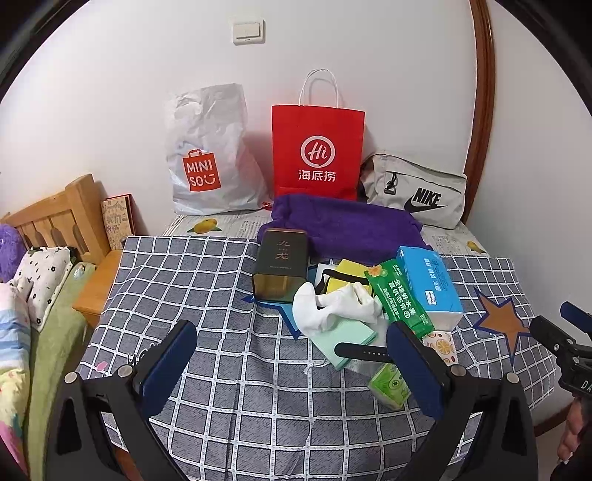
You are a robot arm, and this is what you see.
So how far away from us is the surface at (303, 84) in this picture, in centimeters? 50.5 centimeters, roughly.
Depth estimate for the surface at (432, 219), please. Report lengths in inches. Depth: 21.9 inches.
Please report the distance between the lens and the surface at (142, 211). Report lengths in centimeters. Around 72.8 centimeters.
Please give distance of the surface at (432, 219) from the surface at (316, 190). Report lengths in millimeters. It's about 348 millimeters.
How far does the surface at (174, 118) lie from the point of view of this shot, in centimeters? It's roughly 38.4 centimeters from the lens.
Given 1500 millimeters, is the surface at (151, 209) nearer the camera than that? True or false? True
